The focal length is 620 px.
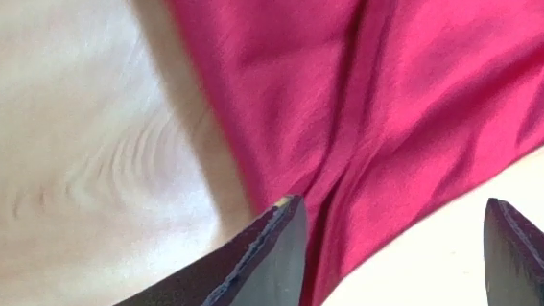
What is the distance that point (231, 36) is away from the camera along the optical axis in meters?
0.209

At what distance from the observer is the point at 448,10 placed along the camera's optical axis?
247 mm

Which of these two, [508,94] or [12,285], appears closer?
[12,285]

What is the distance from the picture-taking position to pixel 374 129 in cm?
23.7

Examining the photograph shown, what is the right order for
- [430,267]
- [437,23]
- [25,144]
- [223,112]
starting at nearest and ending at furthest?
[25,144] → [223,112] → [437,23] → [430,267]

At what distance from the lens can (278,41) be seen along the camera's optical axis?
217 millimetres

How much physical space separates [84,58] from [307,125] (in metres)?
0.077

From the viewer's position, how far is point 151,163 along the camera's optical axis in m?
0.204

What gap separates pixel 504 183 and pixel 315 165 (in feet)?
0.349

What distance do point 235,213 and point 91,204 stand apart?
0.151 ft

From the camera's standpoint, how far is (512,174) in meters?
0.283

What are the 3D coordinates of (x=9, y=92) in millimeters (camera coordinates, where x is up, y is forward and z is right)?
(16, 184, -69)

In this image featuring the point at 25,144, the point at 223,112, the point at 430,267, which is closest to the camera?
the point at 25,144

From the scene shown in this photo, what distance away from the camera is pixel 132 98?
19.8cm

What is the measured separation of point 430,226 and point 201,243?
4.03 inches

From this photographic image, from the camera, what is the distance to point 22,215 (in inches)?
7.49

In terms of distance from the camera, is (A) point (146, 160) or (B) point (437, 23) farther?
(B) point (437, 23)

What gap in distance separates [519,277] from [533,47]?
201 millimetres

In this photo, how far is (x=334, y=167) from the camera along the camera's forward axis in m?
0.233

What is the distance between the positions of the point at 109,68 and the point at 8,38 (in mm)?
27

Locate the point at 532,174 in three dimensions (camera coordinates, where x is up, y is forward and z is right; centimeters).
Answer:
(-1.1, 29.0, 12.8)

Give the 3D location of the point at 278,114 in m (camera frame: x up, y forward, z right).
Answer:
(0.013, 0.221, 0.003)
